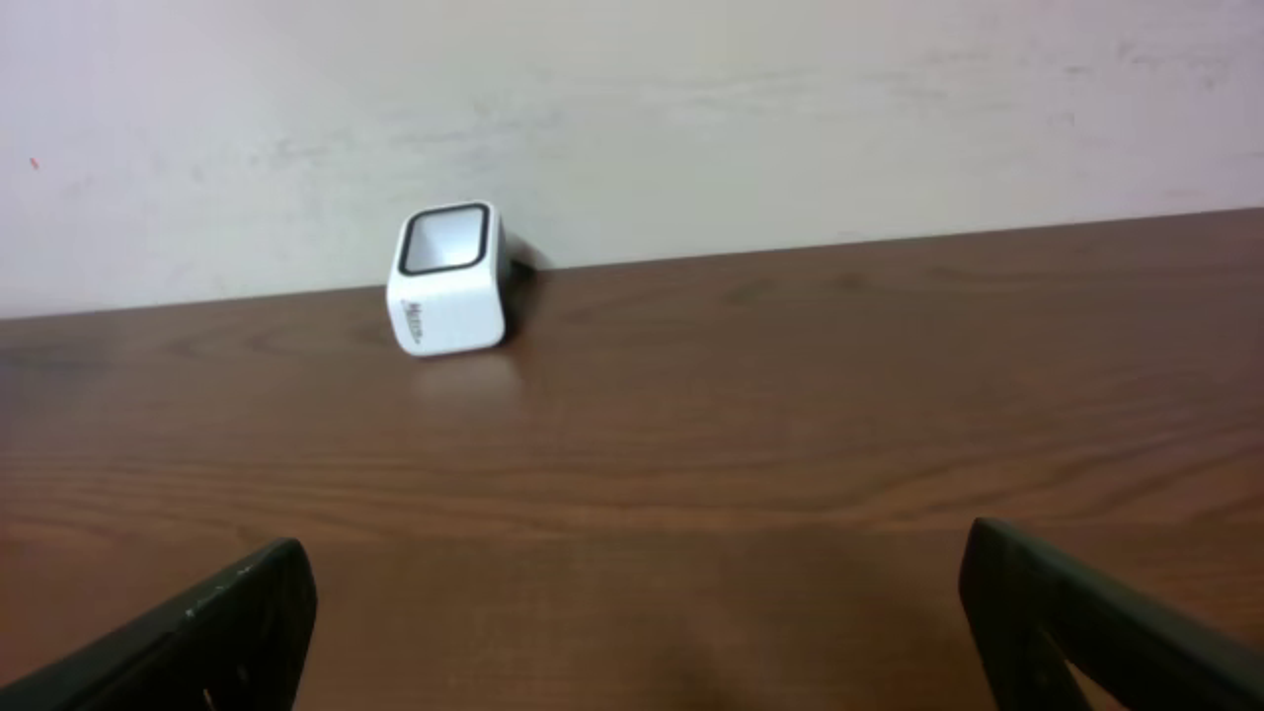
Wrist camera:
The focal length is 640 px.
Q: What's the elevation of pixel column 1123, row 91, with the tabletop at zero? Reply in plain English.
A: Relative to the tabletop, the height of pixel column 1123, row 91 is 110 millimeters.
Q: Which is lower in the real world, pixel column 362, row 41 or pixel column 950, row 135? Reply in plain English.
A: Of pixel column 362, row 41 and pixel column 950, row 135, pixel column 950, row 135 is lower.
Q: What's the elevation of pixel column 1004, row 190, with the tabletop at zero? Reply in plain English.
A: Relative to the tabletop, the height of pixel column 1004, row 190 is 38 millimeters.
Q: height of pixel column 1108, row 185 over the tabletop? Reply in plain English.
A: Pixel column 1108, row 185 is 33 millimeters above the tabletop.
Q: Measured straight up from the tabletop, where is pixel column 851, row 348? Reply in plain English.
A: Relative to the tabletop, the height of pixel column 851, row 348 is 0 millimeters.
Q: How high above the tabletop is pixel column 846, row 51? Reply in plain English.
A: Pixel column 846, row 51 is 165 millimeters above the tabletop.
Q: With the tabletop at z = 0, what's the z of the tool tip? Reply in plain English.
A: The tool tip's height over the tabletop is 169 millimeters.
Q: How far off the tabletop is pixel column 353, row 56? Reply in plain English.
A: Relative to the tabletop, the height of pixel column 353, row 56 is 215 millimeters.
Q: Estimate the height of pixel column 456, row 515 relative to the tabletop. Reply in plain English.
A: Pixel column 456, row 515 is 0 millimeters above the tabletop.
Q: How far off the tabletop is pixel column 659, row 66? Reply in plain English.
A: Relative to the tabletop, the height of pixel column 659, row 66 is 173 millimeters.
